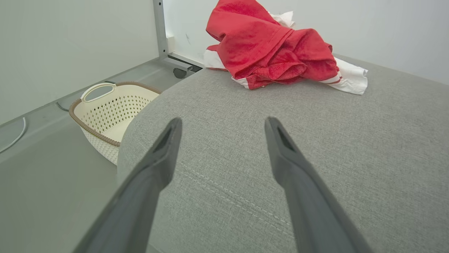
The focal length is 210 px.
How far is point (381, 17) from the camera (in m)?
0.60
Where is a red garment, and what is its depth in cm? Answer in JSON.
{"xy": [269, 53], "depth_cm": 30.6}
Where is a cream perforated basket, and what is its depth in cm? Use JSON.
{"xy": [104, 114], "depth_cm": 68.1}
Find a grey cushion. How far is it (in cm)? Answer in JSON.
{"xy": [396, 142], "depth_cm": 24.2}
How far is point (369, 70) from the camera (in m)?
0.40
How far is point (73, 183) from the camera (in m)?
0.57
